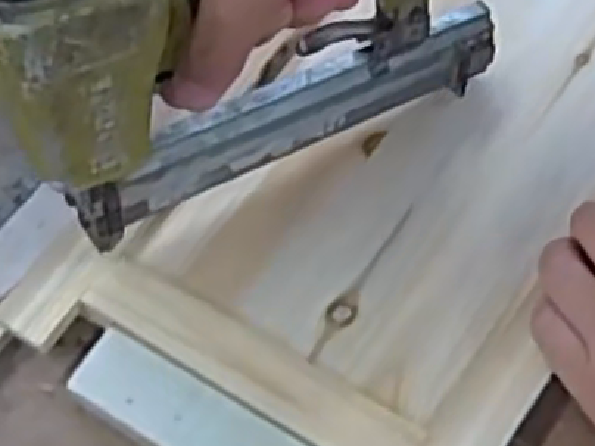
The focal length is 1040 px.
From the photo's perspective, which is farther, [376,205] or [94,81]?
[376,205]

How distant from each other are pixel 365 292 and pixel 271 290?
4.1 cm

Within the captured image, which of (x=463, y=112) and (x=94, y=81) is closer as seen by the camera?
(x=94, y=81)

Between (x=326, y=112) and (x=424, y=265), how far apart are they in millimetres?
82

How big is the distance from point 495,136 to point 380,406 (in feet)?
0.517

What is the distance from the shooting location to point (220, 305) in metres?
0.458

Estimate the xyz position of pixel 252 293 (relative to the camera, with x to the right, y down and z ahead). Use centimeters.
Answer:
(-1.9, 3.1, 46.1)

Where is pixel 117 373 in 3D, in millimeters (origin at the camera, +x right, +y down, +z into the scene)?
(-74, 62, 445)

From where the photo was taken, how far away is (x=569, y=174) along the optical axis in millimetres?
496

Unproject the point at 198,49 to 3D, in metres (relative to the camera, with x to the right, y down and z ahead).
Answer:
(-0.035, -0.061, 0.370)

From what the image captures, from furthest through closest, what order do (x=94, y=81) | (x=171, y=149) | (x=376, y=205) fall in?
(x=376, y=205), (x=171, y=149), (x=94, y=81)

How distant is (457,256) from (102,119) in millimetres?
180

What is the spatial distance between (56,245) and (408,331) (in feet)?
0.522

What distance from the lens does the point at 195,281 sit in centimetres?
46.5

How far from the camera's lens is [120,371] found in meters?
0.445

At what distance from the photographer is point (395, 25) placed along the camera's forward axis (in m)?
0.457

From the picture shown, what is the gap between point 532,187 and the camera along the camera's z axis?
0.491 metres

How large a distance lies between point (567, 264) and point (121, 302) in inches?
7.47

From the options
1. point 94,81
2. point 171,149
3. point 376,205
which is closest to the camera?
point 94,81

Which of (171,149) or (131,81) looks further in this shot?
(171,149)

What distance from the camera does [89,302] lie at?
1.506 ft

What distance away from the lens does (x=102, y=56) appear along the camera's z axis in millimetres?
346

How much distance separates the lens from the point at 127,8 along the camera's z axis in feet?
1.110
